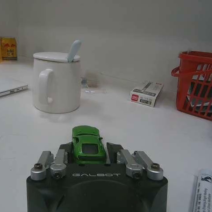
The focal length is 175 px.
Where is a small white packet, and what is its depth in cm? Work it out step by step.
Location: (146, 93)
Edge pixels: (133, 88), (157, 95)
Size in the image = sqrt((157 - 133)^2 + (95 - 88)^2) = 25 px
Actual size ≈ 5.7 cm
Distance from the camera = focal length * actual size / size in the image = 175 * 5.7 / 25 = 39.9 cm
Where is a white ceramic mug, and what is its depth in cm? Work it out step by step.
Location: (56, 82)
Edge pixels: (33, 82), (80, 82)
Size in the image = 80 - 33 = 47 px
Actual size ≈ 8.2 cm
Distance from the camera = focal length * actual size / size in the image = 175 * 8.2 / 47 = 30.5 cm
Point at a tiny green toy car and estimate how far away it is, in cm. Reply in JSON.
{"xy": [88, 143], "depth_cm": 19.8}
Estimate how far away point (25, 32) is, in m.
0.768
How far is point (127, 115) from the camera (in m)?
0.324
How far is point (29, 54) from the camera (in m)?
0.792
